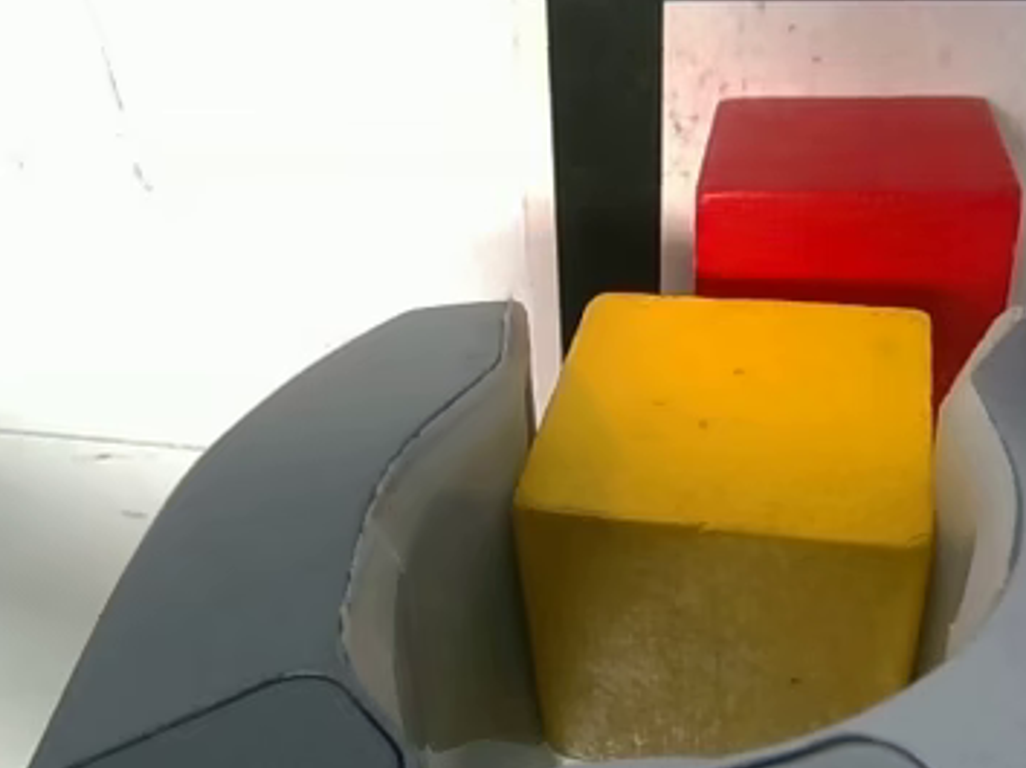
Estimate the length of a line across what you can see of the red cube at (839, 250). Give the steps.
Physical span ≈ 4.0 cm
Opposite edges: (697, 250), (1018, 250)
Span in pixels = 1018 - 697 = 321 px
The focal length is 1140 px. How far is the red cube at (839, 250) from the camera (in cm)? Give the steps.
Distance = focal length * physical span / span in pixels = 1140 * 4.0 / 321 = 14.2 cm
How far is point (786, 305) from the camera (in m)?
0.136
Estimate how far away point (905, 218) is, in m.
0.141
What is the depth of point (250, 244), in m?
0.211
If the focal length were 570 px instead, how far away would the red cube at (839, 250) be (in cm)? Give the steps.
Distance = focal length * physical span / span in pixels = 570 * 4.0 / 321 = 7.1 cm
